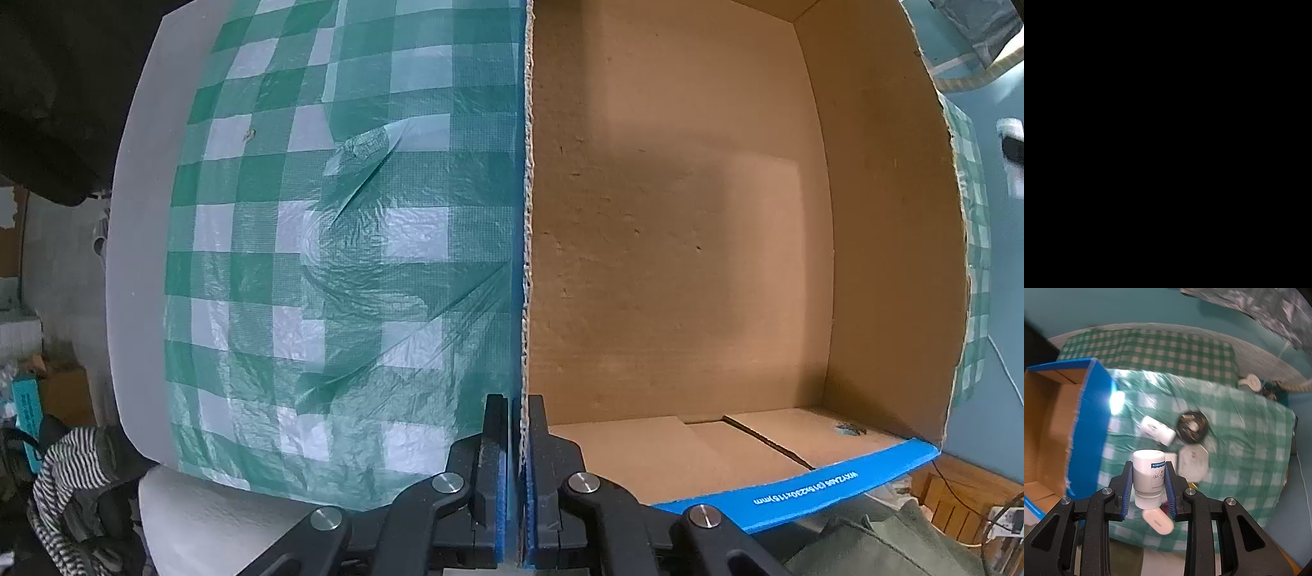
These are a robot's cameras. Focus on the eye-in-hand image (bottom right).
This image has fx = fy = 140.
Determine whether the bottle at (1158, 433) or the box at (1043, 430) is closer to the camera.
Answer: The bottle is closer to the camera.
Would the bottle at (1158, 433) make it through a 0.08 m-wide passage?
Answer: Yes.
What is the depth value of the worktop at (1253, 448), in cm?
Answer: Somewhere near 22.5 cm.
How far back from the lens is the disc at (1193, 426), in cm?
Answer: The camera is 22.2 cm from the disc at (1193, 426).
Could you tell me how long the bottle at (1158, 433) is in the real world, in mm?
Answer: 62 mm, roughly.
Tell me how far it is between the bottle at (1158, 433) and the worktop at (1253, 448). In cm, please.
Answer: Looks like 20.9 cm.
